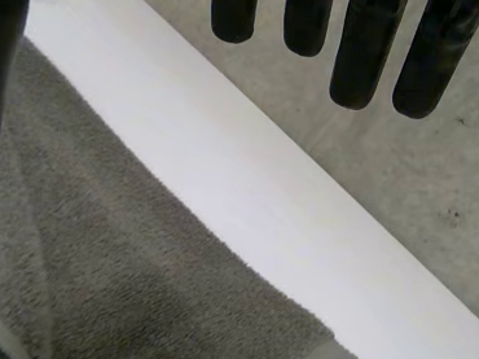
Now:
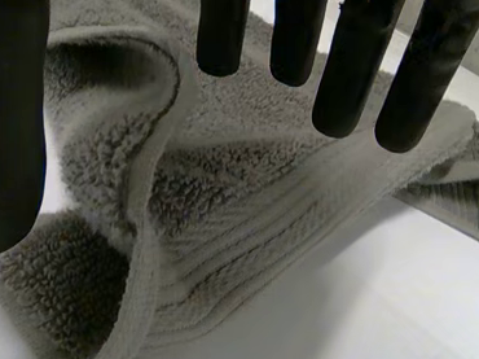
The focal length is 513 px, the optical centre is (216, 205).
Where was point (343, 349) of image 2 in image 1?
out of view
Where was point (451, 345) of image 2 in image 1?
out of view
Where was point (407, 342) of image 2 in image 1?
out of view
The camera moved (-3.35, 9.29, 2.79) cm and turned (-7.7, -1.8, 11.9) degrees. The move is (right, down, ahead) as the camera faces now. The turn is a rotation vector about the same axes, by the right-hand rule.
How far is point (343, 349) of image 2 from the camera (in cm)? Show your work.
Match in image 1: out of view, so can't triangulate
Depth ≈ 17.4 cm
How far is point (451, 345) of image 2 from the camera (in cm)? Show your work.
Match in image 1: out of view, so can't triangulate
Depth ≈ 19.8 cm
